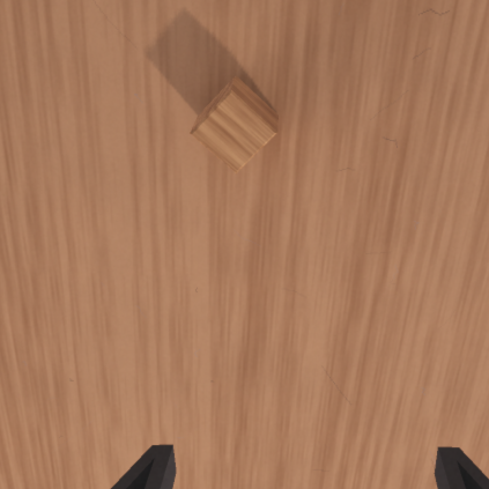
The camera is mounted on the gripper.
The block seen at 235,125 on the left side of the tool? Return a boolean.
true

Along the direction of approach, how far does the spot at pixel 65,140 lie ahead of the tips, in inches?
approx. 9.3 in

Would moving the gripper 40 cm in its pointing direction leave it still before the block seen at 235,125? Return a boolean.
false

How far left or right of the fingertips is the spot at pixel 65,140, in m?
left by 0.140 m

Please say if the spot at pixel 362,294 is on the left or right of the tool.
right

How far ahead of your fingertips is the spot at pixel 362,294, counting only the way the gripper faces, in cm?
approx. 24.5 cm

